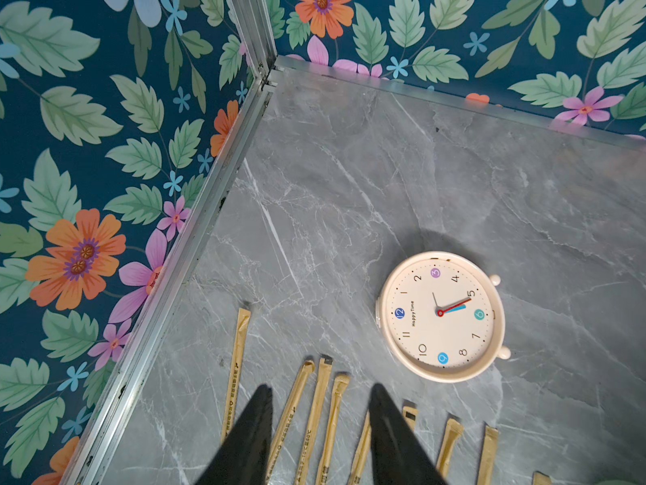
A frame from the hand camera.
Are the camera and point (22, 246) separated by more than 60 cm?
No
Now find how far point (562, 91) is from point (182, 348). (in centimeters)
Approx. 57 cm
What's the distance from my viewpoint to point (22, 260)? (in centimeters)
Approx. 25 cm
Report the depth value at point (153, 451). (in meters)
Approx. 0.30 m
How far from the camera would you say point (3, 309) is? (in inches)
Approx. 10 in
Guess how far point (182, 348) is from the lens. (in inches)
Approx. 13 in
